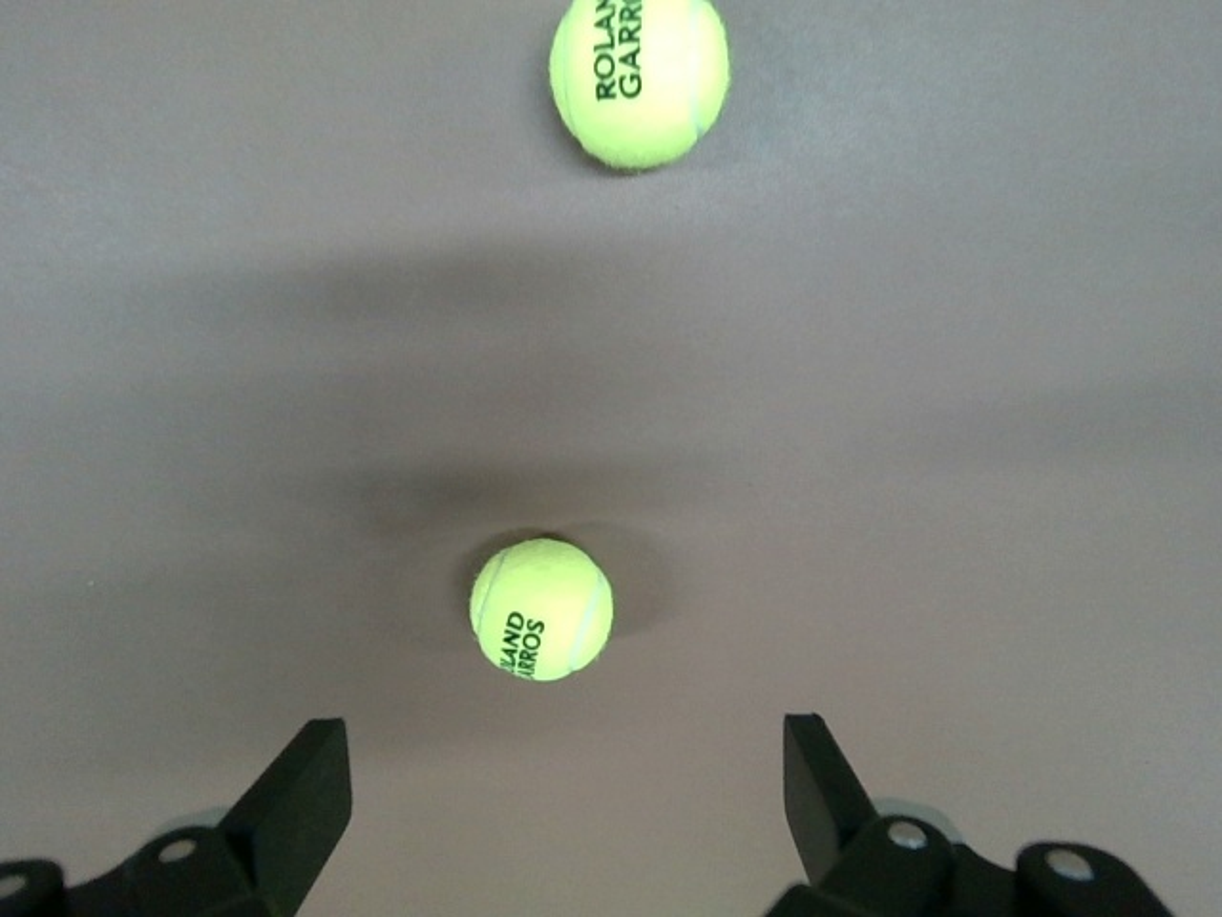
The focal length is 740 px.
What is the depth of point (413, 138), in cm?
31.7
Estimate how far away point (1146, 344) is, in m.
0.35
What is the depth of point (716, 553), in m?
0.39
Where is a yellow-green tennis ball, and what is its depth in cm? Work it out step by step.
Location: (638, 65)
Edges: (552, 85), (728, 85)
Apparent size = 728 − 552 = 176 px
Actual size ≈ 6.5 cm
Distance = focal length × actual size ÷ apparent size = 740 × 6.5 ÷ 176 = 27.3 cm
